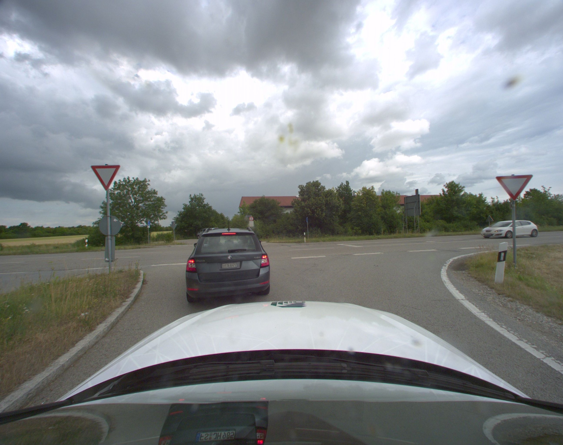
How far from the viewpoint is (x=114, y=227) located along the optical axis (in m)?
26.5

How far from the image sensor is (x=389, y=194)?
38.4 meters

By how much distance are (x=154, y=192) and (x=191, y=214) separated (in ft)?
47.4

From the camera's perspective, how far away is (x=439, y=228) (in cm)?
3212

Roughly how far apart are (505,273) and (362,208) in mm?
27597

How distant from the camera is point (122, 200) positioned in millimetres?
25074

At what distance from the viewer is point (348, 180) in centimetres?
3993

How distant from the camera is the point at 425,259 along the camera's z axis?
26.4 ft

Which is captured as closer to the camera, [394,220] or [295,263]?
[295,263]

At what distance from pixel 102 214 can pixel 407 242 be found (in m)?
31.1

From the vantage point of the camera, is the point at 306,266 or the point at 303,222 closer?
the point at 306,266

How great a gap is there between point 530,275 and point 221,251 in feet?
25.6

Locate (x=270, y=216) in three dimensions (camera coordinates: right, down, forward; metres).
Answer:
(-2.61, -0.79, 36.47)

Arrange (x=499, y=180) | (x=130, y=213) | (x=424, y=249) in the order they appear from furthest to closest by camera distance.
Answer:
(x=130, y=213), (x=424, y=249), (x=499, y=180)

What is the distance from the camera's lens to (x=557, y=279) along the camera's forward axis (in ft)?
17.2

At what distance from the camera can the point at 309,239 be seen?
24.0m

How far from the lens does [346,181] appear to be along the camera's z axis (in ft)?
130

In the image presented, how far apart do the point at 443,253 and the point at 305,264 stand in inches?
250

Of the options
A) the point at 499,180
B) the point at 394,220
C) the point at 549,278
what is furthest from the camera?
the point at 394,220

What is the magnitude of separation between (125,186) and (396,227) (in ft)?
120

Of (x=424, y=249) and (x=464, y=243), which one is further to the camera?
(x=464, y=243)

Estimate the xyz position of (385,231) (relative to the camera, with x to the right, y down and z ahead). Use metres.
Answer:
(14.66, 1.50, 30.95)

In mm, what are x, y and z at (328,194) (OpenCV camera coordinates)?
(6046, -3649, 29522)
